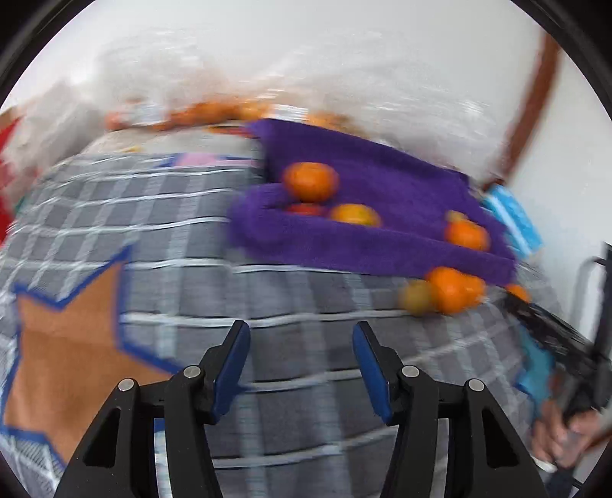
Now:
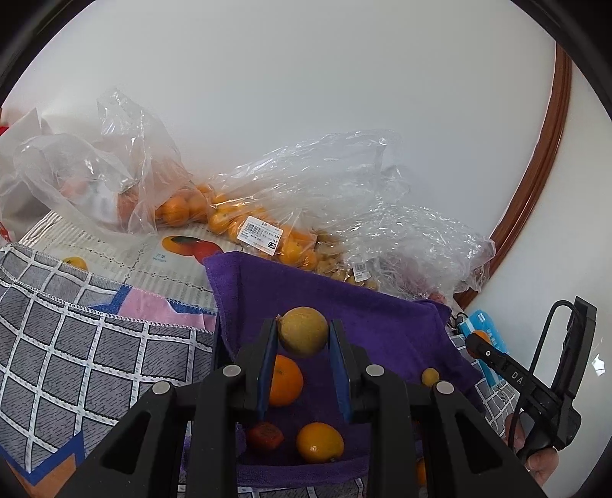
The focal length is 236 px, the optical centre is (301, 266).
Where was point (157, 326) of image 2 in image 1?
[213, 166]
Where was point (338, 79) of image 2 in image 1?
out of view
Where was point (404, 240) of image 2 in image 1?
[417, 115]
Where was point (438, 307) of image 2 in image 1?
[459, 174]
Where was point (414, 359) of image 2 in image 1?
[439, 205]
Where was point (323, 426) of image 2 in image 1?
[359, 204]
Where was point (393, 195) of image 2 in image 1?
[400, 82]
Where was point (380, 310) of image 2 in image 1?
[402, 167]
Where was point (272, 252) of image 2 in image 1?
hidden
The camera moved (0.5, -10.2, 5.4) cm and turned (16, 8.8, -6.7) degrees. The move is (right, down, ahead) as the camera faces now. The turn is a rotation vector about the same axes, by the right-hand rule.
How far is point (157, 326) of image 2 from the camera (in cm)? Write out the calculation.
In image 1: (213, 166)
Lens distortion: too large to triangulate
Depth by eye: about 16.5 cm
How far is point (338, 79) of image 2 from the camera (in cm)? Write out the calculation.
In image 1: out of view, so can't triangulate
Depth by eye: about 27.9 cm
